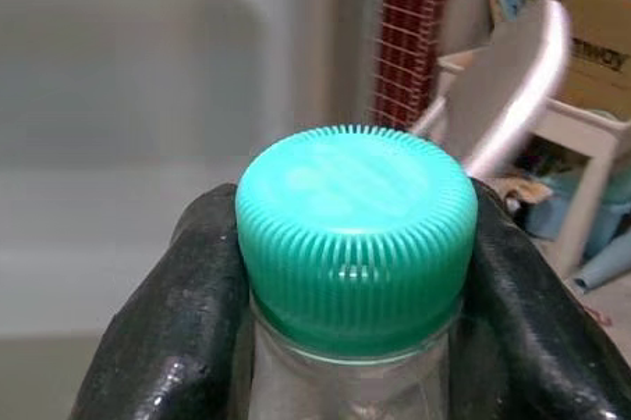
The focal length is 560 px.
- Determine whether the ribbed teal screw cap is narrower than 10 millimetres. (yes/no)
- No.
